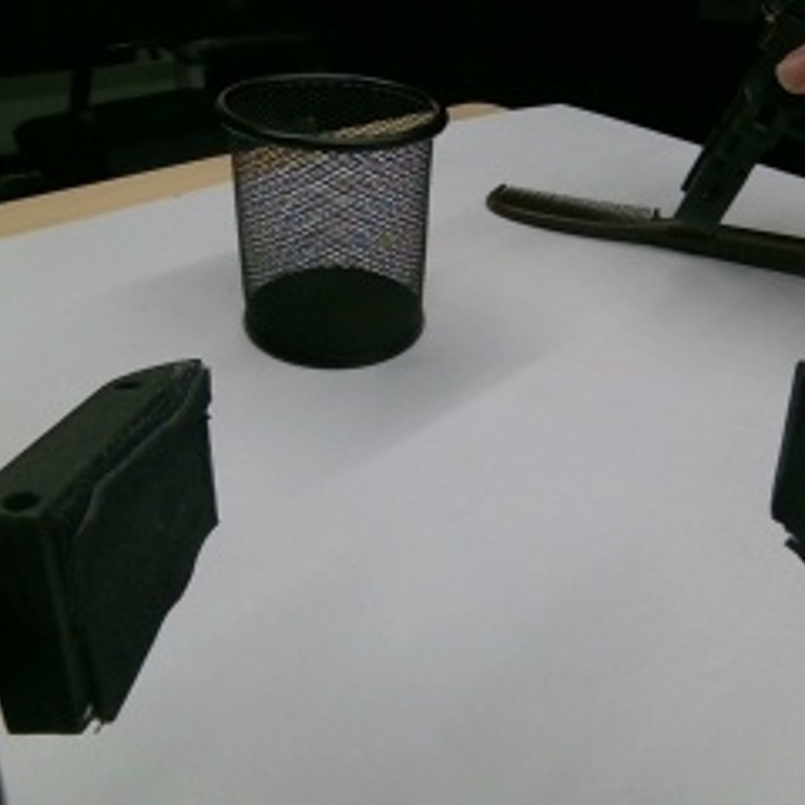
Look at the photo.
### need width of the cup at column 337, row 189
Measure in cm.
7

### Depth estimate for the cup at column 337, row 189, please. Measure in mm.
266

